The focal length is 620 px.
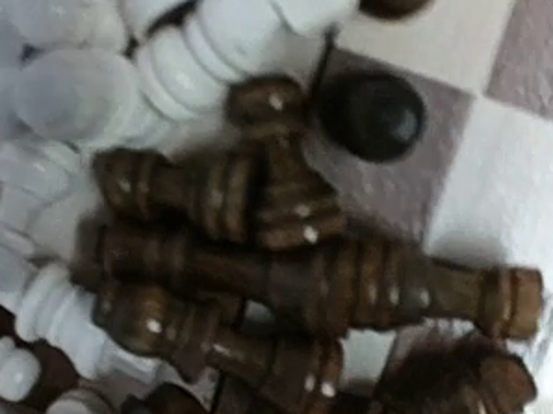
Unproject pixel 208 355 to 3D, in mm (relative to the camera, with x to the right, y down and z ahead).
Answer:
(-12, 24, 101)

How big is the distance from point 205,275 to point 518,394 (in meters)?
0.058

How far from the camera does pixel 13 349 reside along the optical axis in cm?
11.9

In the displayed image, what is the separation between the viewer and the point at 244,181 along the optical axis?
10.0 centimetres

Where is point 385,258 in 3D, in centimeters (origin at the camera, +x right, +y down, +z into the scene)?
(1.7, 0.8, 9.8)

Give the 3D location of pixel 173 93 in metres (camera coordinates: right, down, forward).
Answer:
(-0.016, -0.018, 0.097)

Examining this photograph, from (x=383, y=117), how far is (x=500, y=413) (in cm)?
5.5

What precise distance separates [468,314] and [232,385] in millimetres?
49

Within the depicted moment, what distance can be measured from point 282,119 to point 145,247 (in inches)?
1.24

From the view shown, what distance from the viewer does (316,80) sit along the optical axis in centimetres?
10.9

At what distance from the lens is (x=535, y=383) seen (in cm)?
11.3

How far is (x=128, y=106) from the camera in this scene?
93 mm

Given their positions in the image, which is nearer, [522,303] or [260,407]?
[522,303]

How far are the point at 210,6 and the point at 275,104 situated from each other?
19 mm

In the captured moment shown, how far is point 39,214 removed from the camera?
0.108m

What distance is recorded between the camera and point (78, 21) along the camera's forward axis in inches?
3.71

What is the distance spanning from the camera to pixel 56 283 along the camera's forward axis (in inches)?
4.30

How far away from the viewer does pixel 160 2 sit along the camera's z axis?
0.095 meters

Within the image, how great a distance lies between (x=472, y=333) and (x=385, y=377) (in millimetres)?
19
